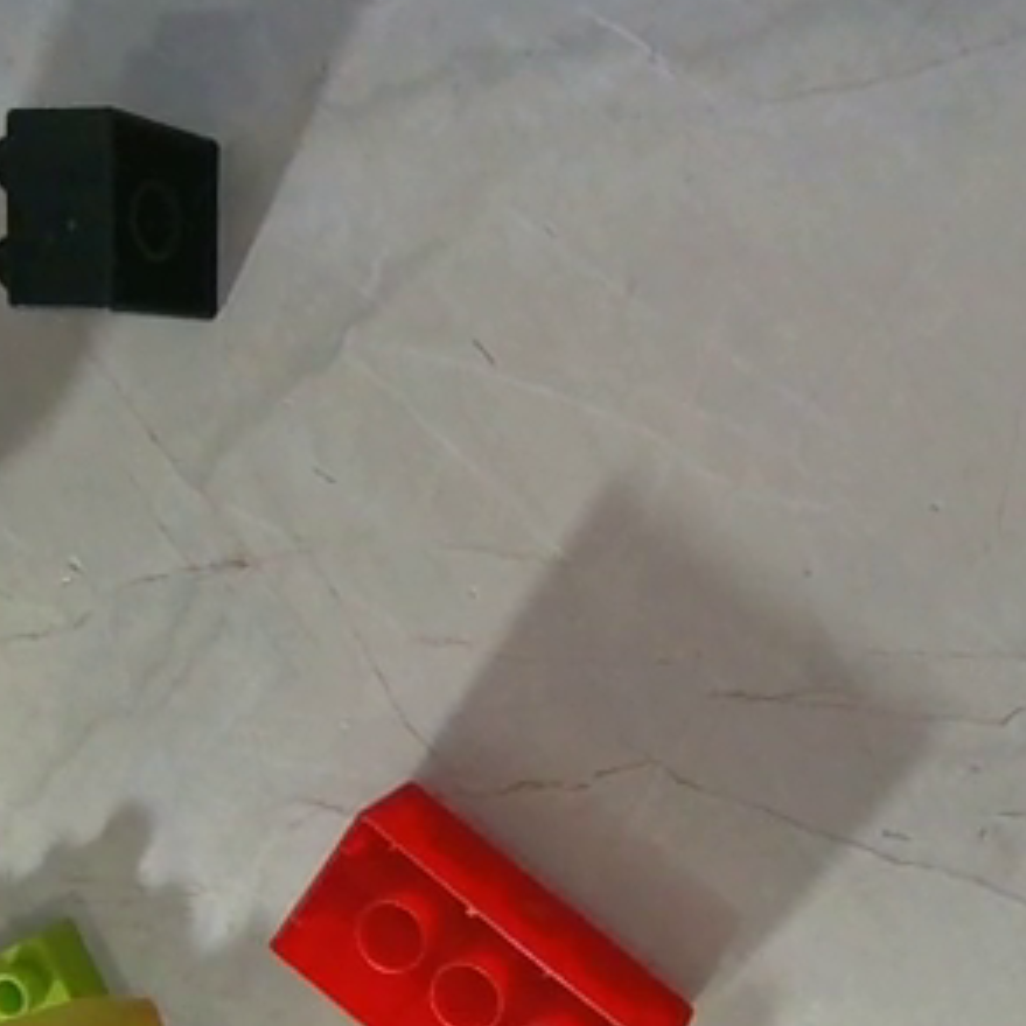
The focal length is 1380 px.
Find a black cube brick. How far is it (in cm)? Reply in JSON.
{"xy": [110, 194], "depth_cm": 21.4}
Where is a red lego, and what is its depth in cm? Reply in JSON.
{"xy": [439, 947], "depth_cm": 22.6}
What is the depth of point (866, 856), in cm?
22.9
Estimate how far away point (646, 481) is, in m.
0.231
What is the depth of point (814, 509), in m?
0.225
